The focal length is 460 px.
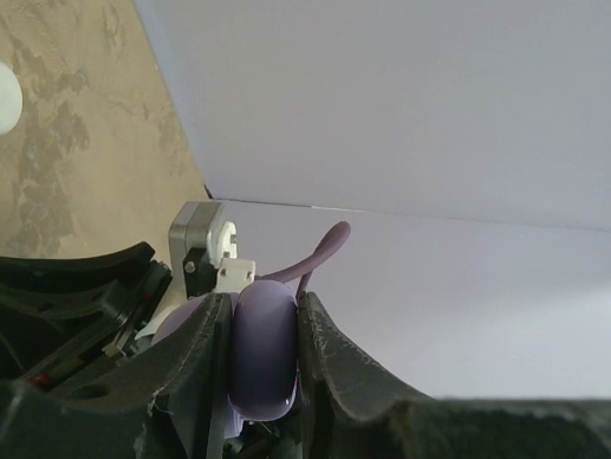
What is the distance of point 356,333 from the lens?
90.6 centimetres

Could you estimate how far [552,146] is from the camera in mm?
751

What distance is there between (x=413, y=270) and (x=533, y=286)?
25.0cm

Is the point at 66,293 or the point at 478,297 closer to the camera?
the point at 66,293

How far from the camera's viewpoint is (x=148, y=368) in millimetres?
83

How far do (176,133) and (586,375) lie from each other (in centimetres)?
88.0

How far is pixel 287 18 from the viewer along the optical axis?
55.2 cm

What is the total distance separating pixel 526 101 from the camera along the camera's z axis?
657 millimetres

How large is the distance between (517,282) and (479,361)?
190mm

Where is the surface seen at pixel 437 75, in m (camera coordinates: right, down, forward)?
(0.179, -0.208, 0.624)

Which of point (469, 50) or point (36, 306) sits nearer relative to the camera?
point (36, 306)

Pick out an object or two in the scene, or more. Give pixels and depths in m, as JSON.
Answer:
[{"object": "case", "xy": [261, 350], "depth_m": 0.127}]

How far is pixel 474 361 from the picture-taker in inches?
35.35

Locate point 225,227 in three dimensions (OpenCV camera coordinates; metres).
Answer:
(-0.045, -0.001, 0.258)

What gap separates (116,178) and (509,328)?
791 mm

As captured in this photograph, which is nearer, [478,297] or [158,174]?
[158,174]

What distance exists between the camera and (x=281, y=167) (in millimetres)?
876

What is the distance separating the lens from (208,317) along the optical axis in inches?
4.48
